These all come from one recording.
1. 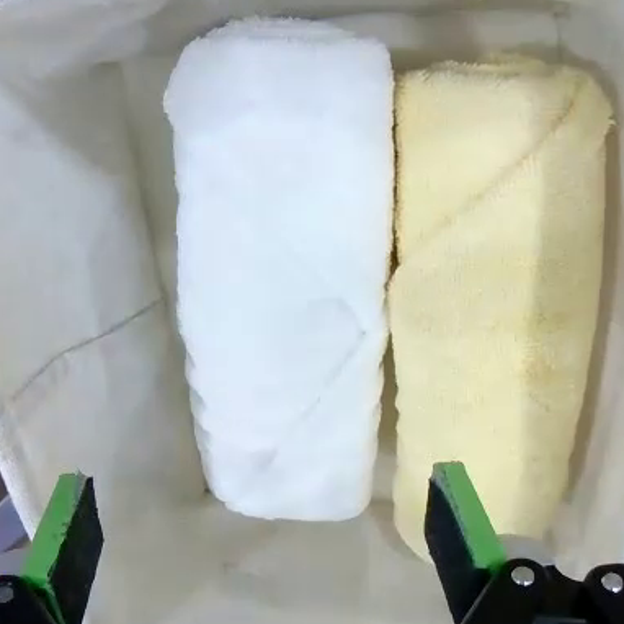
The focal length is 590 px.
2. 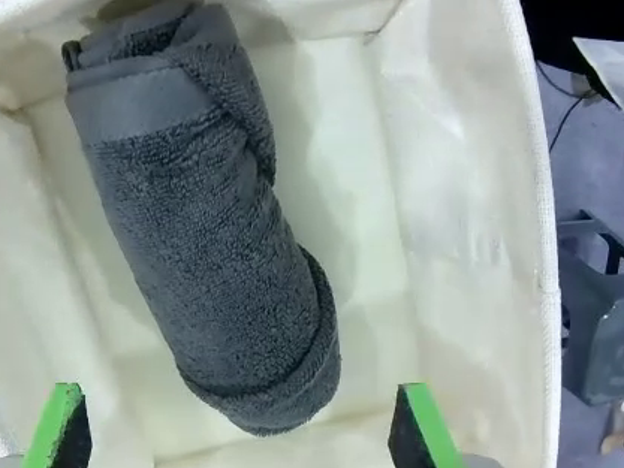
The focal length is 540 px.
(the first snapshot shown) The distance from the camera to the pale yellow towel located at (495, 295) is 19.2 centimetres.
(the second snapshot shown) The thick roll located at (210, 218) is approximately 6.5 centimetres in width.
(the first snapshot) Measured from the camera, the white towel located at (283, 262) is 20.6 centimetres away.
